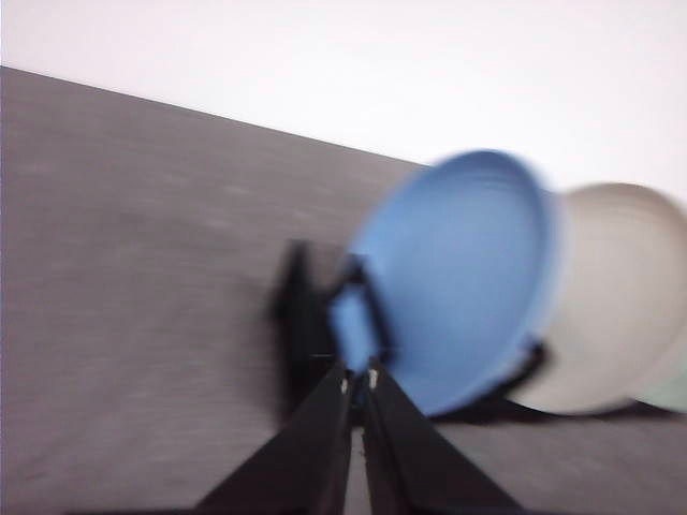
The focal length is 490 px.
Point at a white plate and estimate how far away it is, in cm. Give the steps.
Pixel: (623, 302)
Endpoints: (588, 409), (644, 188)
Span in pixels = √((644 − 588)² + (409 − 188)²) = 228 px
Real span ≈ 18.5 cm
Depth = focal length × real span / span in pixels = 490 × 18.5 / 228 = 39.8 cm
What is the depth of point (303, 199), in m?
0.588
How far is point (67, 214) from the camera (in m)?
0.433
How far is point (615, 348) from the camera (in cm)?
38.3
